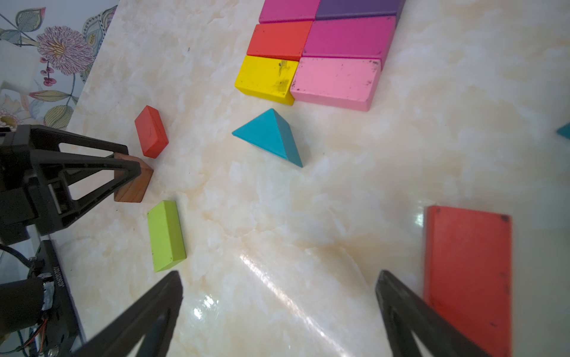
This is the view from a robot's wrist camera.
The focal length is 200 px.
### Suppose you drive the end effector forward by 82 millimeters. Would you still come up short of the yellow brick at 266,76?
Yes

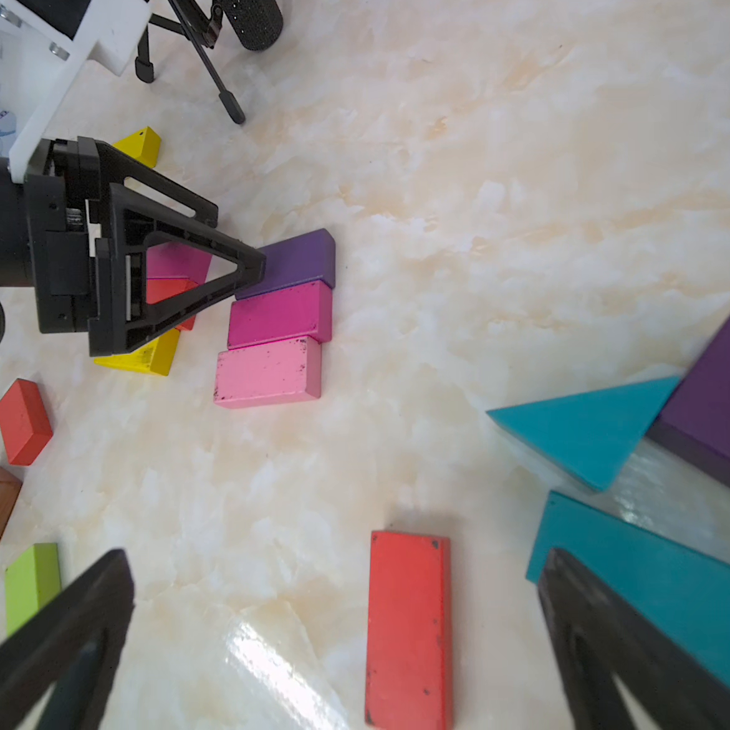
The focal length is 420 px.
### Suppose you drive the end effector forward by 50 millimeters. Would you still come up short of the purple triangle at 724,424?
No

